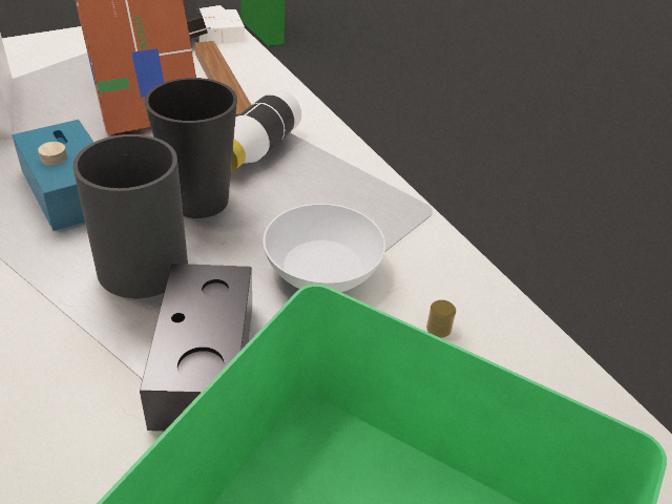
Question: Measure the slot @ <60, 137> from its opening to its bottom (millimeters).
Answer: 8

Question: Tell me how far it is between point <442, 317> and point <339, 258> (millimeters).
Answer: 109

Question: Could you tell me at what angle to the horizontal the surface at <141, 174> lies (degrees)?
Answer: 90

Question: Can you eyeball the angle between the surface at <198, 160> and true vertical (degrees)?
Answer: 6

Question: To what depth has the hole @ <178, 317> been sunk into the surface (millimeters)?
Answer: 9

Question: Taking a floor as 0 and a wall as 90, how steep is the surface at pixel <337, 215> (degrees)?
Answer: 68

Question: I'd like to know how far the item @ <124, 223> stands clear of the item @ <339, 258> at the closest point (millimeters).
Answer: 61

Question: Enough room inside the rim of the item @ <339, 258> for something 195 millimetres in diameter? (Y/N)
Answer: N

